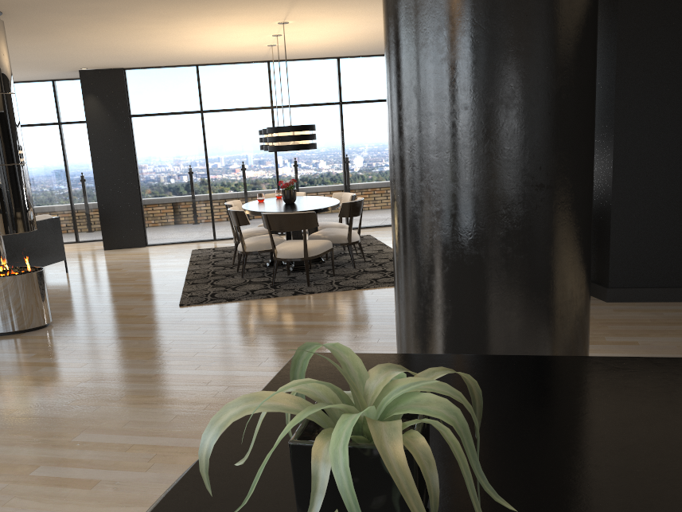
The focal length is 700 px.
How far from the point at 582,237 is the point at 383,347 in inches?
106

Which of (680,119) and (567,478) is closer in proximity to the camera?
(567,478)

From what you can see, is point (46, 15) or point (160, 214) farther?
point (160, 214)

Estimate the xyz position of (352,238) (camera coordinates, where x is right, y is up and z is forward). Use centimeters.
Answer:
(13, 20, 829)

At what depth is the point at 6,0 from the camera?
18.4ft

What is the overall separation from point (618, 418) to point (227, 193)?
10.6 meters

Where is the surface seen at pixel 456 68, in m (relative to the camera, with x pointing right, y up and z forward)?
(0.38, 0.61, 2.35)

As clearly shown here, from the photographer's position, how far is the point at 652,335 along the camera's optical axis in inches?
201

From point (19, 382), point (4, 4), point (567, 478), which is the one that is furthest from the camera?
point (4, 4)

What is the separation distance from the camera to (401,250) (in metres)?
2.57

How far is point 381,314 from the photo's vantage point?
20.2 feet

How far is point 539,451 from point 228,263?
27.2 ft

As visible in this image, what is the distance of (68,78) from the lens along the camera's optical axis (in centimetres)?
1184

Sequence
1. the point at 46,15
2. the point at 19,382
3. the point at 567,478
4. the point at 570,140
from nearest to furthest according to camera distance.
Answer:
the point at 567,478 < the point at 570,140 < the point at 19,382 < the point at 46,15

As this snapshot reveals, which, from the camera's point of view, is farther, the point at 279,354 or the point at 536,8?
the point at 279,354

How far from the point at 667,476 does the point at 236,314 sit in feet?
18.7

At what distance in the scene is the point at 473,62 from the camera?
2349 mm

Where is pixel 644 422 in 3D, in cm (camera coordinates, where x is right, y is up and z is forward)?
(50, -27, 115)

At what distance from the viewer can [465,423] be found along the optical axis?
82cm

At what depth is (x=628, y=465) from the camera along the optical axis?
3.30 ft

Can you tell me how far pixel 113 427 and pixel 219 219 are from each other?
7.69 meters

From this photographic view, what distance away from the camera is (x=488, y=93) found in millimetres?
2370

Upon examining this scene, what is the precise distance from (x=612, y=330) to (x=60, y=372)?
4.11 m
